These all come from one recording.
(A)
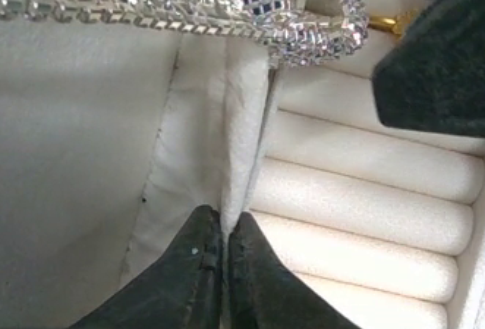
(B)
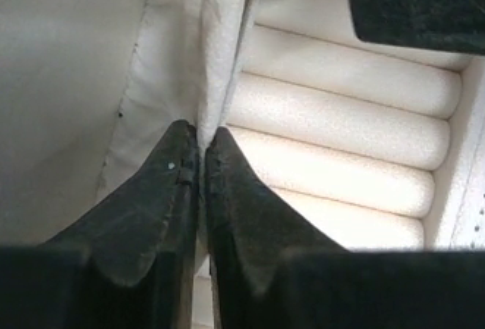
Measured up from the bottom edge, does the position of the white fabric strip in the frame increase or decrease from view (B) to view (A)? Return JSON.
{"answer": "decrease"}
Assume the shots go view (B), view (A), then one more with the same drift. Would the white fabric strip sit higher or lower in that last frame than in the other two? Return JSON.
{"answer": "lower"}
